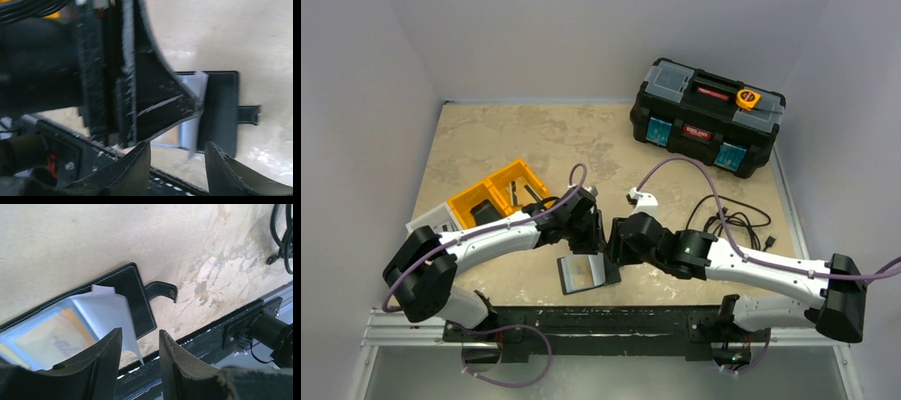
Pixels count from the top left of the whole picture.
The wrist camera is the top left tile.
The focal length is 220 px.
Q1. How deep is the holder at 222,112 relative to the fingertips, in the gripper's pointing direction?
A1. 9.3 centimetres.

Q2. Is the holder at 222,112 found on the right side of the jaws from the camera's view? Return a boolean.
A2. True

